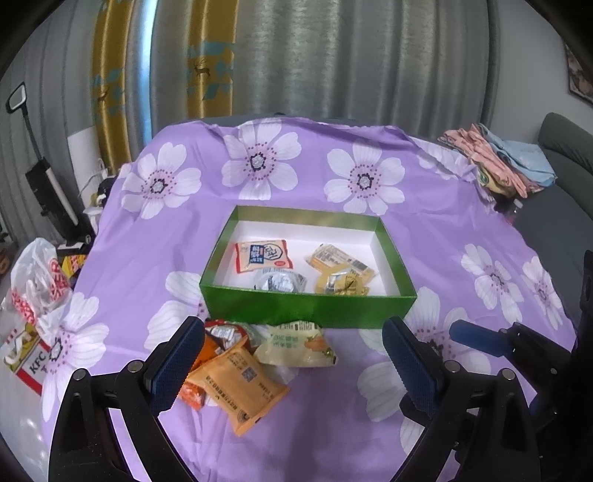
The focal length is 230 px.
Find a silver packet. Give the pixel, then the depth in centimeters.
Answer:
[280, 281], 30.5 centimeters

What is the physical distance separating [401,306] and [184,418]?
298 mm

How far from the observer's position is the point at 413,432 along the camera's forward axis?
176 millimetres

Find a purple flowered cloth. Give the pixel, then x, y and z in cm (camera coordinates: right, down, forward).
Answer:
(463, 230), at (50.0, -6.8, 53.7)

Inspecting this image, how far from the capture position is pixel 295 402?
220mm

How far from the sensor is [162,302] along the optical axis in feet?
0.992

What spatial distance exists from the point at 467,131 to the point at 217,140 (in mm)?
872

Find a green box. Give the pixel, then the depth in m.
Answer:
(308, 310), 0.272 m

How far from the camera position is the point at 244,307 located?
0.272m

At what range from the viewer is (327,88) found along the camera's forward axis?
2.645ft

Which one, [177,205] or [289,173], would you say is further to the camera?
[289,173]

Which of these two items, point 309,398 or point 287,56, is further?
point 287,56

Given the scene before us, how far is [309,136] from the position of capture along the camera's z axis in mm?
563

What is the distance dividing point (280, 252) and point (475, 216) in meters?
0.677

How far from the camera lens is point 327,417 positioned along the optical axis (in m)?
0.204

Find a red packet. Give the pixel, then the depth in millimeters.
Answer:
(222, 330), 257 millimeters

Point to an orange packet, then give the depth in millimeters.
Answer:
(241,382), 198 millimeters

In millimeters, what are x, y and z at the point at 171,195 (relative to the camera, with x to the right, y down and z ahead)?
(-338, -159, 550)

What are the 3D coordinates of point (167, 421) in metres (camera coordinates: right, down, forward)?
(-0.143, 0.190, 0.176)

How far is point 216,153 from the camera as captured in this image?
0.547 meters

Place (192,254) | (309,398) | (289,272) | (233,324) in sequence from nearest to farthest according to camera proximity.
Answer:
(309,398), (233,324), (289,272), (192,254)

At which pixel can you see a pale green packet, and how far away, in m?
(297, 345), 0.246 m

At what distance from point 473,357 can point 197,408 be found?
15.44 inches
